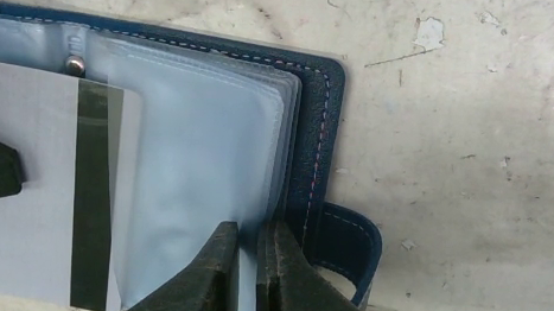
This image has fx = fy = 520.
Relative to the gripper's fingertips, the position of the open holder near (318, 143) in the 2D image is higher.
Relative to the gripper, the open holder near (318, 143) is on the right.
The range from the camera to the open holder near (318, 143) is 5 in.
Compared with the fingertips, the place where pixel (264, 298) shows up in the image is lower.
